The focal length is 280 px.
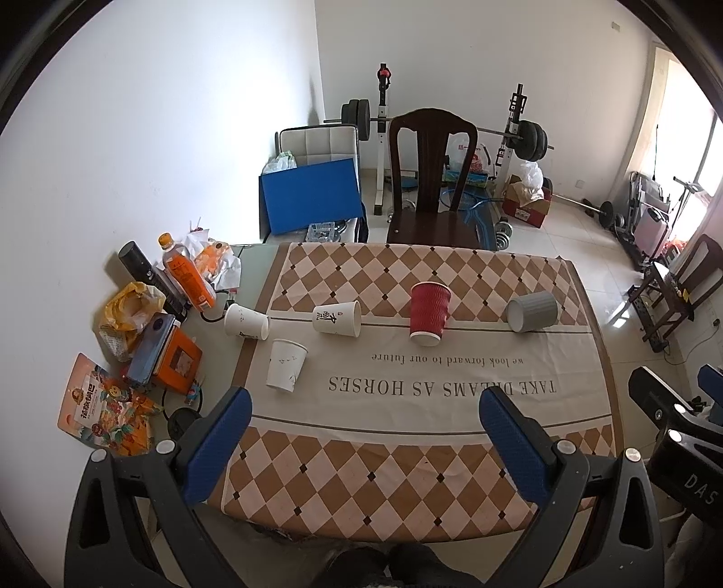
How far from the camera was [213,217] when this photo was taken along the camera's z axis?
0.803 meters

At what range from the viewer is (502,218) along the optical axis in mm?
1929

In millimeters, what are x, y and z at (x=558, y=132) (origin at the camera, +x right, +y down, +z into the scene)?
(1731, -1537, 1631)

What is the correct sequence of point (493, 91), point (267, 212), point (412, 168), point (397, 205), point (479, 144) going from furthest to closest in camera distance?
point (412, 168) > point (479, 144) > point (493, 91) > point (397, 205) > point (267, 212)

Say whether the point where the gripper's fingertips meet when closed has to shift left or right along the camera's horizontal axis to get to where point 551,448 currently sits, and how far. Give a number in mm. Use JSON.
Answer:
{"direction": "right", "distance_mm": 64}

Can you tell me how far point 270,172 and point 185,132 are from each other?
1.889 ft

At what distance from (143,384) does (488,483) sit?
0.663 m

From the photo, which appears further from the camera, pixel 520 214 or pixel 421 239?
pixel 520 214

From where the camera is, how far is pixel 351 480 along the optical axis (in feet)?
1.353

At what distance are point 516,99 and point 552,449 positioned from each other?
2255 mm

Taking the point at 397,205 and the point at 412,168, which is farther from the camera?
the point at 412,168

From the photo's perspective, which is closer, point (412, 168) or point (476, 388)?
point (476, 388)

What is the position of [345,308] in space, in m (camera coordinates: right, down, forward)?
(-0.036, 0.004, 0.543)

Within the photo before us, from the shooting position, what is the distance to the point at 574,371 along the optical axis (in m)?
0.496

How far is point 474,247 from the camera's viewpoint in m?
1.215

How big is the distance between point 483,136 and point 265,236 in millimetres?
1927

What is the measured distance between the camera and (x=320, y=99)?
5.805ft

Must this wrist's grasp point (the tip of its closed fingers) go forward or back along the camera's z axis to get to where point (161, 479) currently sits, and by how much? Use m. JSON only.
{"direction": "back", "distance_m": 0.077}

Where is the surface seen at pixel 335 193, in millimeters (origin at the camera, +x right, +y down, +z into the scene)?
(-128, -518, 1197)

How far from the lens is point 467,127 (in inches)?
40.21

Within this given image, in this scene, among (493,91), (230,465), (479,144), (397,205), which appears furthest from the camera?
(479,144)

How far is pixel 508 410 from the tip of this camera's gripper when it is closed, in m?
0.069

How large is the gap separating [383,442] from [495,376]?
261mm

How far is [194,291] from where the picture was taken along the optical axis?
0.569 meters

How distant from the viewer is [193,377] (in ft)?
1.724

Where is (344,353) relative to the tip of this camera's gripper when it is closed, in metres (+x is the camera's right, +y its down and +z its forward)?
(-0.039, 0.060, 0.431)

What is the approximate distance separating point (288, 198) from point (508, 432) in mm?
1259
